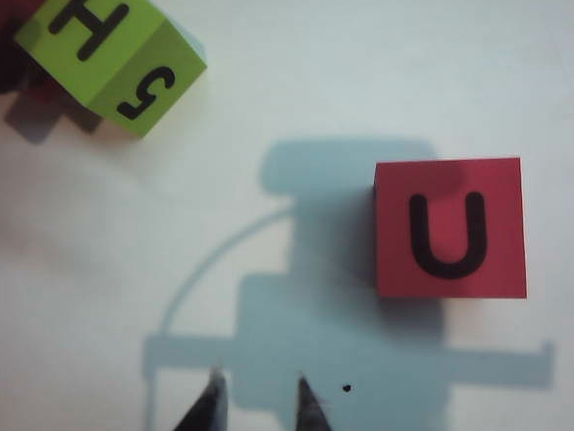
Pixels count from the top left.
Estimate depth: the surface at column 182, row 107.
=> ~23.7cm.
Depth reading at the surface at column 7, row 184?
=> ~24.9cm.
Now find how far the surface at column 278, row 289 is from the surface at column 7, row 184.
=> ~16.0cm.
What's the camera depth reading for the surface at column 202, row 28?
=> ~24.0cm.
Has the surface at column 278, row 289 got more than 10cm of space between it and the camera? (Y/N)
=> Y.
distance camera the surface at column 310, row 39
=> ~22.9cm.
Any idea how far the surface at column 202, row 28 is from the surface at column 3, row 226?
=> ~15.1cm.
